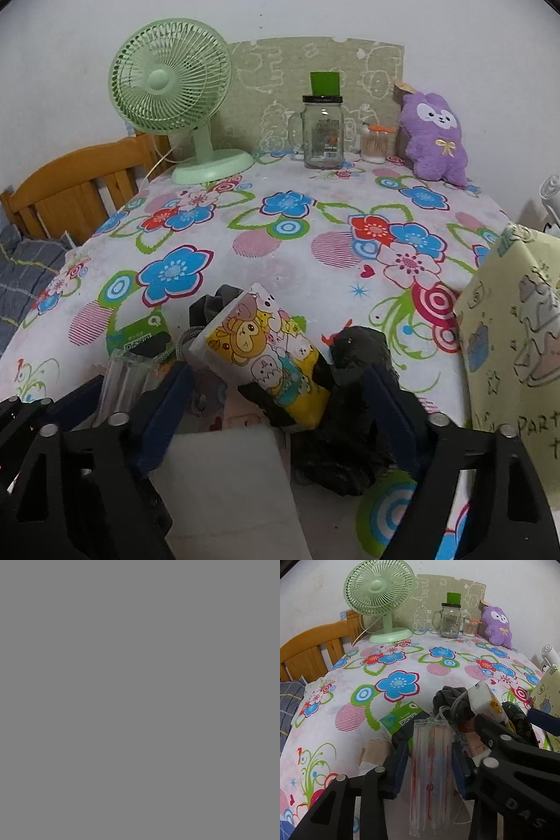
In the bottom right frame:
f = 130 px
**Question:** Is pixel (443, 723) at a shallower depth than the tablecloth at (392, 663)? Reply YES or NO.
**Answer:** YES.

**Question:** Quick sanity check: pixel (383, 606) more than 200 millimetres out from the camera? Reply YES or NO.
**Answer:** YES.

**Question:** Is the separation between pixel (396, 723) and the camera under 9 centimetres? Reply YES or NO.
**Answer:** NO.

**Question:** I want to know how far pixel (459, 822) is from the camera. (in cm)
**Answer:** 8.5 centimetres.

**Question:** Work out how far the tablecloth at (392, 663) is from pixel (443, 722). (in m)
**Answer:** 0.235 metres.

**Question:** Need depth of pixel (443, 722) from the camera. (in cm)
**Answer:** 12.1 centimetres.

